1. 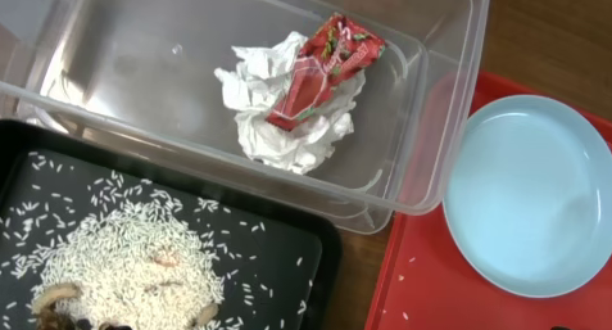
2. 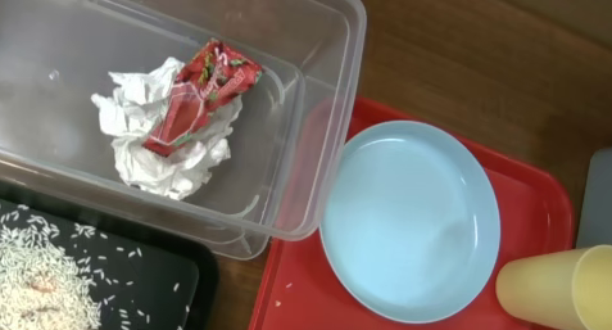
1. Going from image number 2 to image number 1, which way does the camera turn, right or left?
Left
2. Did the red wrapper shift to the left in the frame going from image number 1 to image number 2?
Yes
